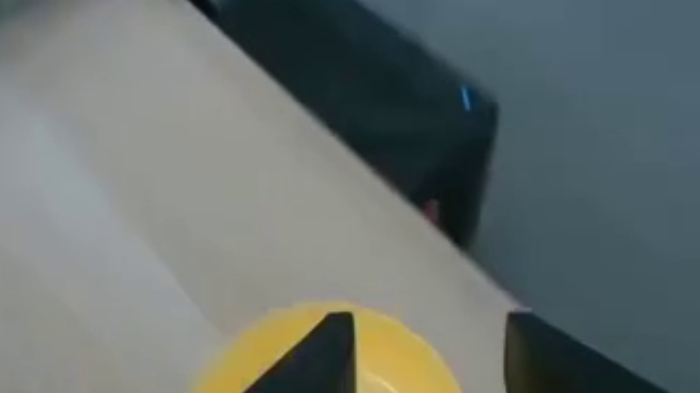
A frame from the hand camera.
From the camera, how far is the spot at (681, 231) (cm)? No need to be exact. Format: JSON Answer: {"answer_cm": 129}
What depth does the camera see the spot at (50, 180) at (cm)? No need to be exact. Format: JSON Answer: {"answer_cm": 40}
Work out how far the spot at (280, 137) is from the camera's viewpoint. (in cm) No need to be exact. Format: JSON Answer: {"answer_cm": 39}
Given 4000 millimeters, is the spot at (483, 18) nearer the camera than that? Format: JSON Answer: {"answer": true}
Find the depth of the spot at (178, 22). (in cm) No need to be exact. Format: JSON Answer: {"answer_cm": 44}
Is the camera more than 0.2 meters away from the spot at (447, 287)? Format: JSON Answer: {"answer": true}
